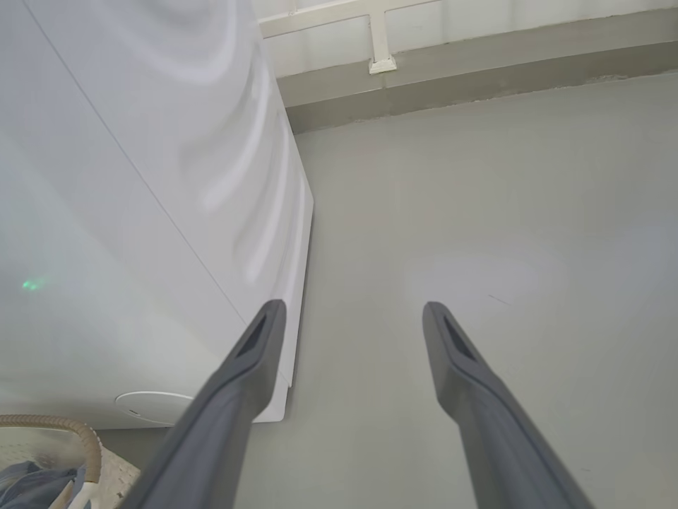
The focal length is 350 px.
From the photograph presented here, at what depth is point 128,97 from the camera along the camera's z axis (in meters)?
0.19

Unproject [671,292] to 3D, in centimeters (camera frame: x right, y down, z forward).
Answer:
(39.2, 4.5, 39.3)

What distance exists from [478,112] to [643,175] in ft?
1.17

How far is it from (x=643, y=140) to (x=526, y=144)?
19.3cm

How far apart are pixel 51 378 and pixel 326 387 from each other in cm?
26.1

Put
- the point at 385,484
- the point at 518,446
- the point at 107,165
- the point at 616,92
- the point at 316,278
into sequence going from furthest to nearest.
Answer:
the point at 616,92 > the point at 316,278 > the point at 385,484 > the point at 107,165 > the point at 518,446

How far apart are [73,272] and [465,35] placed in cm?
104.5

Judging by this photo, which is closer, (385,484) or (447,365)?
(447,365)

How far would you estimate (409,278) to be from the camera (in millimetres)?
492

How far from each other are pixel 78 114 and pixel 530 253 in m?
0.50

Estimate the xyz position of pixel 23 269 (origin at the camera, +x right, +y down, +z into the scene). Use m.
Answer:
(-0.169, 0.008, 0.183)

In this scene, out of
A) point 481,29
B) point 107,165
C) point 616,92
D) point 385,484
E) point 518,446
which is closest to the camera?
point 518,446

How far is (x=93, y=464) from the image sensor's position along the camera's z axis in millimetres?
266

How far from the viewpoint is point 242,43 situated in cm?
37.8

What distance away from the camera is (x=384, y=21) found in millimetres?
768

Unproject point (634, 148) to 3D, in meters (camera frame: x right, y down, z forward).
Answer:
(0.514, -0.184, 0.584)

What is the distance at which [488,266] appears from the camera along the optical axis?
0.48 m

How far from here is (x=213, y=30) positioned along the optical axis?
12.23 inches

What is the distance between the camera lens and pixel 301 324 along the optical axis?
475mm

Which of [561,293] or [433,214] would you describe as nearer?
[561,293]

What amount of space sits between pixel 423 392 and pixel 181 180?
31.5 centimetres

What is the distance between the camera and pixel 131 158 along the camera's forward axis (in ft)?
0.62

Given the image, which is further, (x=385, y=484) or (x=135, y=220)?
(x=385, y=484)
